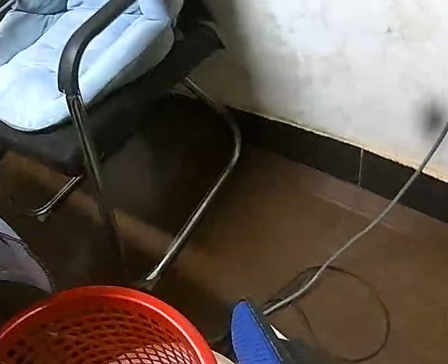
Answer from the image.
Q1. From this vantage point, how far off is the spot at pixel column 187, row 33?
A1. 79.1 cm.

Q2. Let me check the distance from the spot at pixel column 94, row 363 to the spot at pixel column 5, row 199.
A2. 106.3 cm.

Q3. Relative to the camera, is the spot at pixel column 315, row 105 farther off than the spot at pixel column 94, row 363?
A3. Yes.

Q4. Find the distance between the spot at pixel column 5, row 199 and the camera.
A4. 120.2 cm.

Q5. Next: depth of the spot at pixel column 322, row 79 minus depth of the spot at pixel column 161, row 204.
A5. -21.3 cm.

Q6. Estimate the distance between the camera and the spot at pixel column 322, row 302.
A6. 82.4 cm.

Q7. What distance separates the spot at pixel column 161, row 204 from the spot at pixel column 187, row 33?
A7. 47.1 cm.

